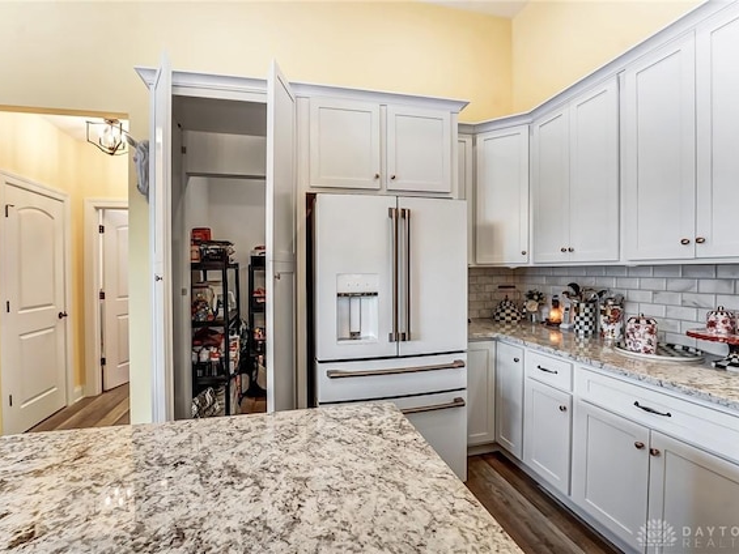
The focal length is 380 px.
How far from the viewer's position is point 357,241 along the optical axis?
2128mm

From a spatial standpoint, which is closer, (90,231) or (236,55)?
(236,55)

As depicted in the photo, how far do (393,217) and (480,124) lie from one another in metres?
1.29

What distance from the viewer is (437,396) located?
2290 mm

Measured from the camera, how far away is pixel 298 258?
2176mm

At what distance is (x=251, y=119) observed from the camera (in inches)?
96.4

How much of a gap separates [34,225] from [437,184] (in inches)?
135

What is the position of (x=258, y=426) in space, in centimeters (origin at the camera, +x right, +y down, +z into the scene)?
(-29, 40, 101)

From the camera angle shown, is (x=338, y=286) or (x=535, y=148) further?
(x=535, y=148)

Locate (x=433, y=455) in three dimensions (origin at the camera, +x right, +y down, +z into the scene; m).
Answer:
(0.15, 0.41, 0.88)

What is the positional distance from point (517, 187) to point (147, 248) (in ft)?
8.60

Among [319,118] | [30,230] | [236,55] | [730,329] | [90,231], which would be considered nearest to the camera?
[730,329]

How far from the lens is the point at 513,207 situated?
112 inches

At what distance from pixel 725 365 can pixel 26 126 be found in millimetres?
4850

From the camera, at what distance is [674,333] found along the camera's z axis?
212cm

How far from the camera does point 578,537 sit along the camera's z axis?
1.91 metres

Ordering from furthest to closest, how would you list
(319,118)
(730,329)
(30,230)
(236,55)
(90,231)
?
(90,231) > (30,230) > (236,55) > (319,118) > (730,329)

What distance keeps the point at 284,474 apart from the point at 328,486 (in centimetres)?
10

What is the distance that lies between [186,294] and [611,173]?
268 cm

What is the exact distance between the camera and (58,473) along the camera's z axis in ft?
2.58

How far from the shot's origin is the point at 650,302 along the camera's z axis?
2250 millimetres

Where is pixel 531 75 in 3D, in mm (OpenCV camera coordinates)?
(1322, -1648, 3158)

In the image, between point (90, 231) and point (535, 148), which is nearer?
point (535, 148)
